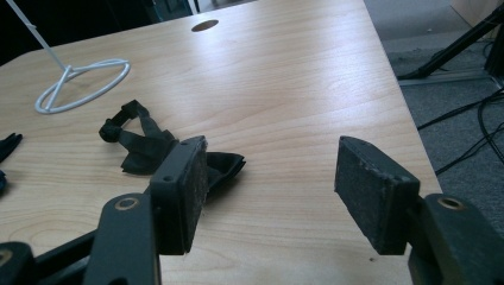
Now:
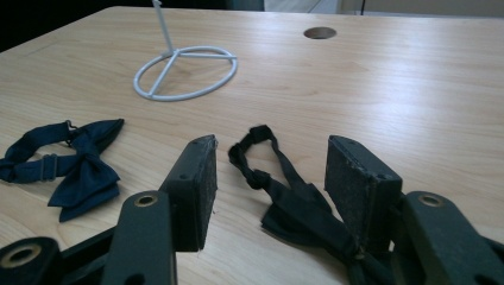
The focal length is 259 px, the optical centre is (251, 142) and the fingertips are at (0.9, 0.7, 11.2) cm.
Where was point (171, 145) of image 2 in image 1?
[64, 141]
